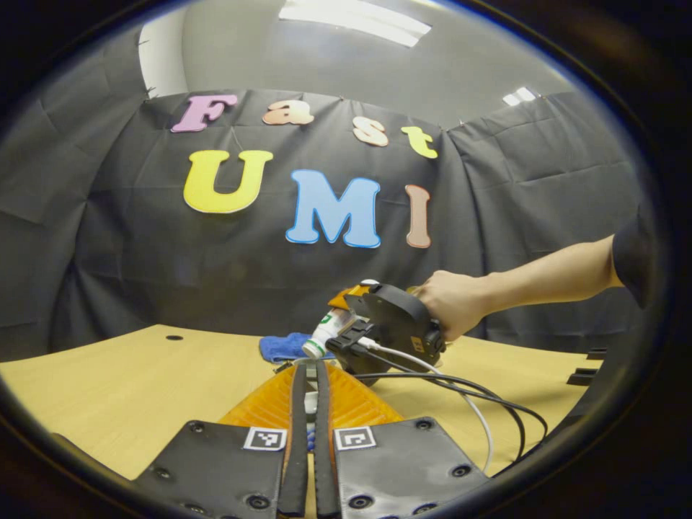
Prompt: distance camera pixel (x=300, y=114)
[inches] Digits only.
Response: 38.3

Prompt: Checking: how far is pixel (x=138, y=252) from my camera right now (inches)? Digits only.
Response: 24.9

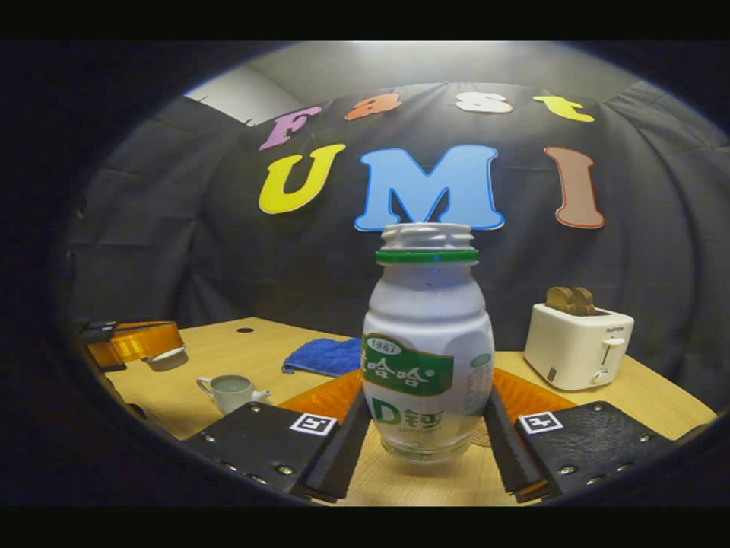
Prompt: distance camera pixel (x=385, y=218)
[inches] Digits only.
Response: 21.5

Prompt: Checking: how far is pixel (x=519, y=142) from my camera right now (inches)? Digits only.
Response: 15.9

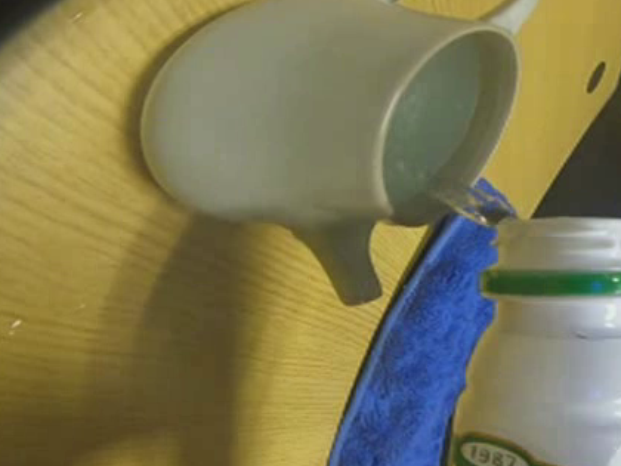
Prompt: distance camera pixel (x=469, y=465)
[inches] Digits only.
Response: 3.0

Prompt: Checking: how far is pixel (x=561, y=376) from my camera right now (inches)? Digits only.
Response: 2.7

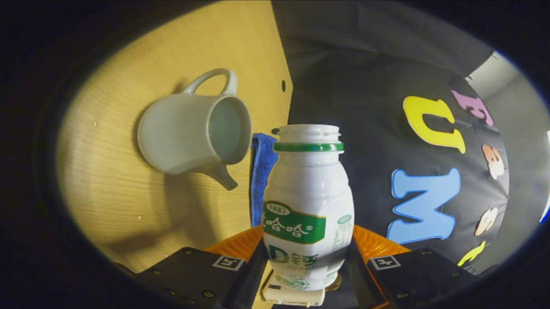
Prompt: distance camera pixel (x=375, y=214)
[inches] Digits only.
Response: 15.7

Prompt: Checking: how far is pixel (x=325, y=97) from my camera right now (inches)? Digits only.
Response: 22.9

